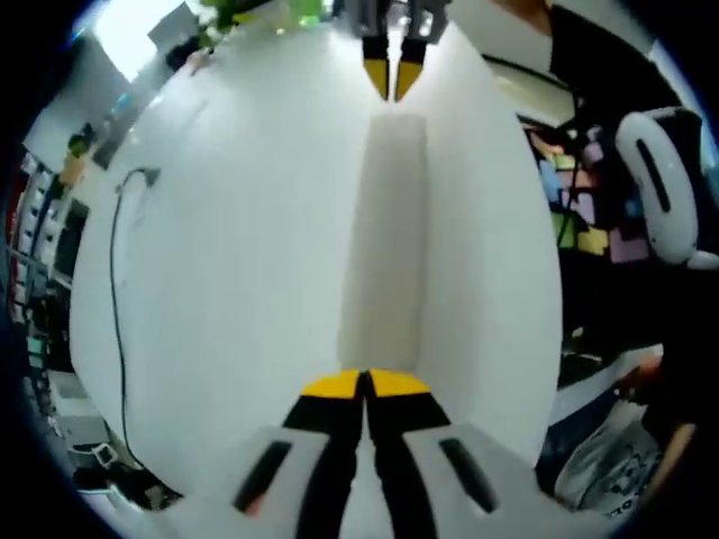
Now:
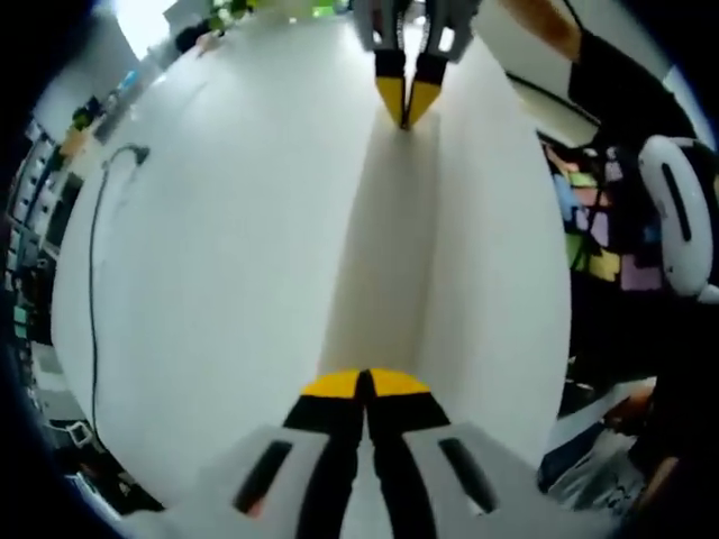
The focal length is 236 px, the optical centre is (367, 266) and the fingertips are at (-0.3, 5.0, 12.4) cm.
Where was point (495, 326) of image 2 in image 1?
[489, 316]
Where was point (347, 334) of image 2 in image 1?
[356, 331]
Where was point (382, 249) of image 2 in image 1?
[382, 248]
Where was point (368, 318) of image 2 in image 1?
[374, 314]
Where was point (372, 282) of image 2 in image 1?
[375, 280]
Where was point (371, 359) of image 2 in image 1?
[379, 354]
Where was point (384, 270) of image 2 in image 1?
[385, 267]
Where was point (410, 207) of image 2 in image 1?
[404, 204]
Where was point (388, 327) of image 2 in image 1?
[392, 323]
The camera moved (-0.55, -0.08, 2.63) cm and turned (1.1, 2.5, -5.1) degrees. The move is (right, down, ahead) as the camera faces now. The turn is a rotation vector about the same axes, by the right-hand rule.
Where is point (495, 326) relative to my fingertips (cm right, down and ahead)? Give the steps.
Same point in image 1: (489, 316)
Lens distortion: too large to triangulate
Estimated depth ≈ 15.0 cm
Right of the camera ≈ 9.4 cm
Down from the camera ≈ 4.4 cm
Offset = (right, down, depth) - fingertips = (9.4, 4.4, 15.0) - (-0.3, 5.0, 12.4) = (9.7, -0.6, 2.6) cm
Between the fingers? no
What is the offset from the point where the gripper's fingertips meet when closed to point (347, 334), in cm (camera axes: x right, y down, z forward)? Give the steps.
Same point in image 1: (356, 331)
Lens distortion: small
With the camera's turn undone = (356, 331) rotated by (-1.1, -2.5, 5.1) degrees = (340, 334)
Parallax in x = 340 - 347 = -7 px, too small to triangulate
Estimated depth ≈ 14.3 cm
Right of the camera = (x - centre x) * depth / focal length = (347 - 367) * 14.3 / 236 = -1.2 cm
Down from the camera = (y - centre y) * depth / focal length = (334 - 266) * 14.3 / 236 = 4.1 cm
Offset = (right, down, depth) - fingertips = (-1.2, 4.1, 14.3) - (-0.3, 5.0, 12.4) = (-0.9, -0.9, 1.9) cm
Between the fingers? no
